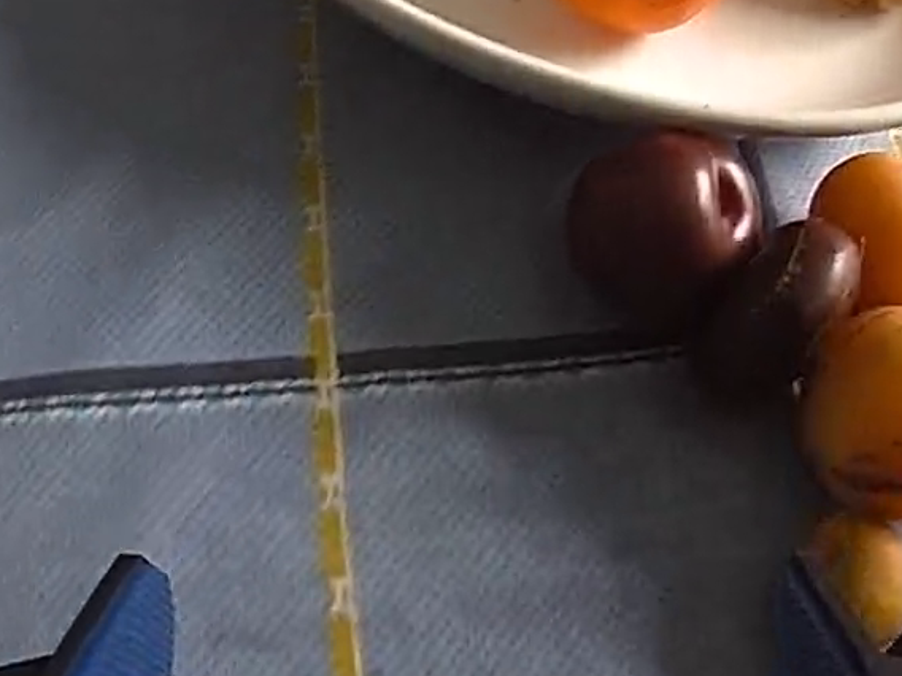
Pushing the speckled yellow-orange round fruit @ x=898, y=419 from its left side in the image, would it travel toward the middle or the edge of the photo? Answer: The edge.
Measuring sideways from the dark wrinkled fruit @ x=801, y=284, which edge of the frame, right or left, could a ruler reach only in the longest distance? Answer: Left.
